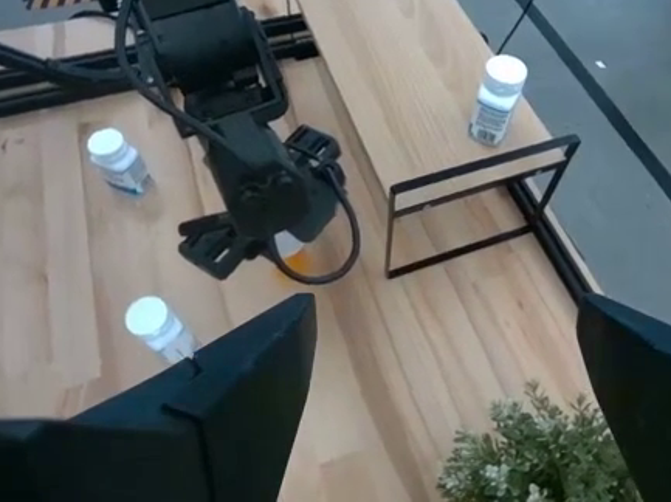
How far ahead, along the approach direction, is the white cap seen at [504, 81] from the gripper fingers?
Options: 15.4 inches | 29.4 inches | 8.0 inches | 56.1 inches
15.4 inches
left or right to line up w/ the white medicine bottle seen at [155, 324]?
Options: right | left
left
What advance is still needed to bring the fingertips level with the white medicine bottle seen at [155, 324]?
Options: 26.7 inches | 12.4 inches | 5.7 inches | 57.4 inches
12.4 inches
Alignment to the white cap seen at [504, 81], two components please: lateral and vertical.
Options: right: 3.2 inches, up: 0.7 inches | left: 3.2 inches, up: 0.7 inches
right: 3.2 inches, up: 0.7 inches
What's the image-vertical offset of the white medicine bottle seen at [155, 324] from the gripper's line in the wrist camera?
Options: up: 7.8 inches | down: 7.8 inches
down: 7.8 inches
